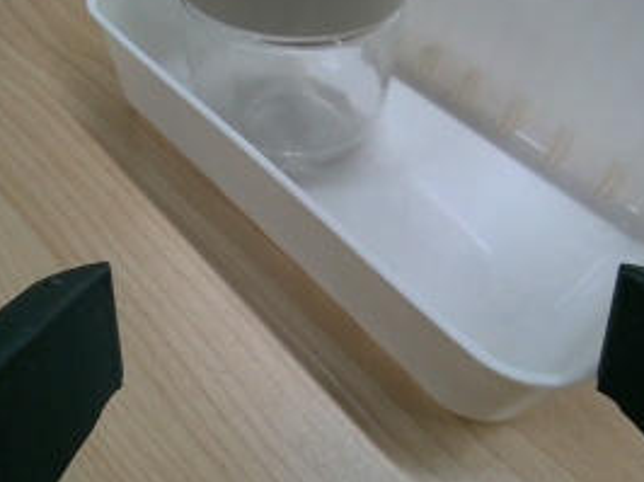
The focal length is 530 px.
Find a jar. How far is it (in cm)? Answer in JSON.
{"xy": [291, 56], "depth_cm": 16.4}
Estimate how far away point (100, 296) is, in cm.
8.4
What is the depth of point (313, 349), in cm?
17.7
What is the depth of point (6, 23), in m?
0.278
